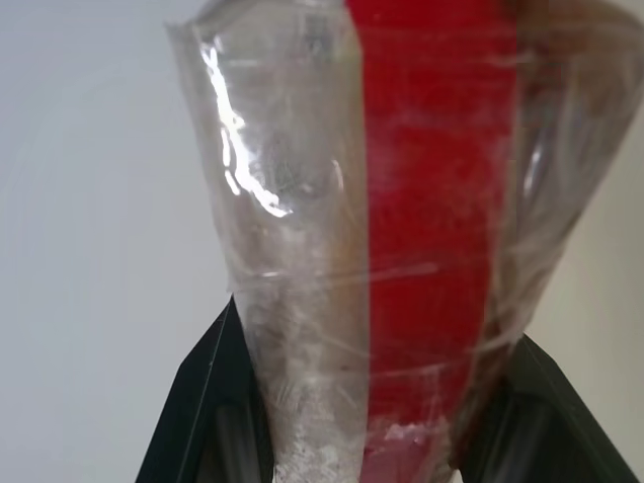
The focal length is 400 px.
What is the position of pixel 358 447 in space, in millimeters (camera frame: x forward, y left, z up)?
(70, -7, -37)

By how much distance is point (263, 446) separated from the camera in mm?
64

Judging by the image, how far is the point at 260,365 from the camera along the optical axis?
0.209 ft

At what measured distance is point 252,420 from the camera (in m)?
0.064

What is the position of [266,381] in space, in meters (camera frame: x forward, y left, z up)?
(0.066, 0.009, -0.023)

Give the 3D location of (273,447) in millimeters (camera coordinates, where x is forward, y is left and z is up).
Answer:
(68, 8, -35)

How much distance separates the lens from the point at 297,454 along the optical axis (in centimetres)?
6.7

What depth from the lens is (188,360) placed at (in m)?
0.071

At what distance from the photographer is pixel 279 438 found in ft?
0.222

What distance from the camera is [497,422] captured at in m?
0.071

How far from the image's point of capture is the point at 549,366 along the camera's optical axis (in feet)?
0.223

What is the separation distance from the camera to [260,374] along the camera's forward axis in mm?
65
